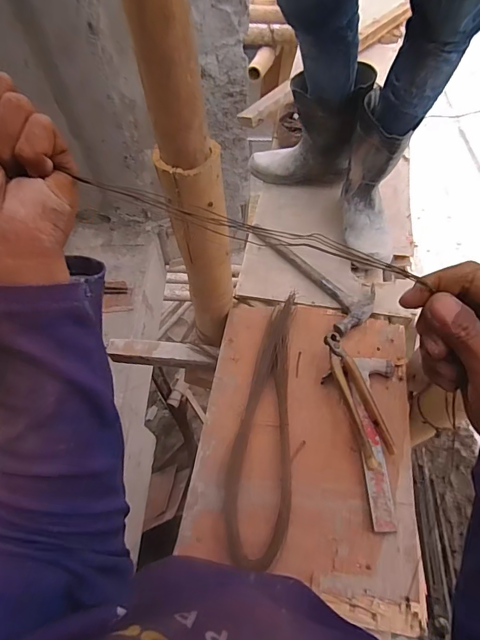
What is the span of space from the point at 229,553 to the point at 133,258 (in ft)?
4.894

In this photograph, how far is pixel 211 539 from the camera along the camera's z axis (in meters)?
0.590

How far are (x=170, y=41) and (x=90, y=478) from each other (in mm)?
408

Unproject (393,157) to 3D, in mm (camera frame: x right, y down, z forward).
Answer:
(281, -298, 757)

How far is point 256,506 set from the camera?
0.605 metres

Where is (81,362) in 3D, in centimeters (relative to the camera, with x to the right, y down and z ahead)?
(-10.4, 2.8, 27.0)

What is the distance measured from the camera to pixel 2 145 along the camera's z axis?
237 mm

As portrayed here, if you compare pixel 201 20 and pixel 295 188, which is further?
pixel 201 20

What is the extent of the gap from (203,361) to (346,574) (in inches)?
18.13

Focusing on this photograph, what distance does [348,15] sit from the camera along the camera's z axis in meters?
0.615

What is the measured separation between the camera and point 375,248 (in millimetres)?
819

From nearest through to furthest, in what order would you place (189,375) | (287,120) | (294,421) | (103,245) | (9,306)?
(9,306), (294,421), (189,375), (287,120), (103,245)

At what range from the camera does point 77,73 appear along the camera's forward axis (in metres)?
1.345

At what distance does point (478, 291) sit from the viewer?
251 millimetres

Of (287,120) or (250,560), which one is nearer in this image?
(250,560)

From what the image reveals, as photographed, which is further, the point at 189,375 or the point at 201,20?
the point at 201,20

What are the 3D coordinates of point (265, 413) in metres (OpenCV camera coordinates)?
(0.042, 0.155, 0.683)

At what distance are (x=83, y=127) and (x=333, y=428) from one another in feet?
4.591

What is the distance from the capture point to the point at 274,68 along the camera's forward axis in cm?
166.3

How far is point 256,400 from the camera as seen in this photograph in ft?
2.270

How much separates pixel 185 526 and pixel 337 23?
0.774 meters

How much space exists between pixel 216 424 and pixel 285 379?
0.139 m

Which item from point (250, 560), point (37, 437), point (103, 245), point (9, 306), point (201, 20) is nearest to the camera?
point (9, 306)
